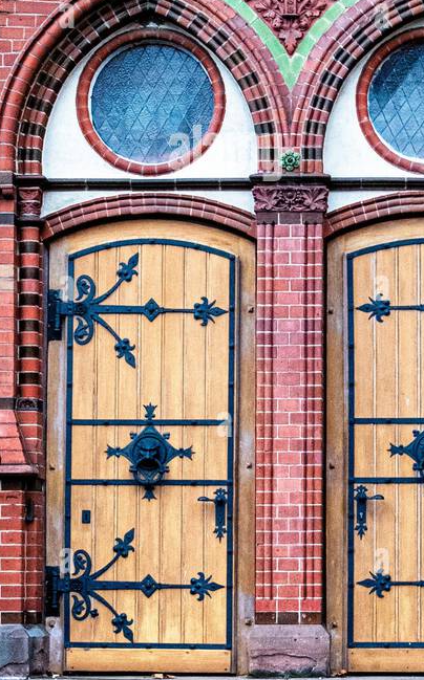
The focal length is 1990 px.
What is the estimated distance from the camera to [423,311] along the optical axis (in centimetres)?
1199

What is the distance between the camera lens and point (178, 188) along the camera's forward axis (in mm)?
12037

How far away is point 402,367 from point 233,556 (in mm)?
1523

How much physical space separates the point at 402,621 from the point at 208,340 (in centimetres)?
204

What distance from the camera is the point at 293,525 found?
11.8 m

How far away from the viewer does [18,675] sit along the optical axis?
1179 centimetres

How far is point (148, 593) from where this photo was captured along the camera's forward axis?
12.0m

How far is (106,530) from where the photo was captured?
474 inches

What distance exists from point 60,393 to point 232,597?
160 centimetres

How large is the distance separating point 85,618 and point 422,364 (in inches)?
99.6

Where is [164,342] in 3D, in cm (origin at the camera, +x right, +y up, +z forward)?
(-29, -1, 1203)

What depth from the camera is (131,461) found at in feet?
39.5

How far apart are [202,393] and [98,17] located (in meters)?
2.37

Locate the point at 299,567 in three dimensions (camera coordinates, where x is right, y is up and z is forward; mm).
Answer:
(515, -1335, 11813)

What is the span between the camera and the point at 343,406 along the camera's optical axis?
39.5 feet

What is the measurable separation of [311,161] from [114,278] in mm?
1384

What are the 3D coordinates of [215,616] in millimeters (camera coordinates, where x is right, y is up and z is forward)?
(22, -1648, 12010)

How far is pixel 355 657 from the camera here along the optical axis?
473 inches
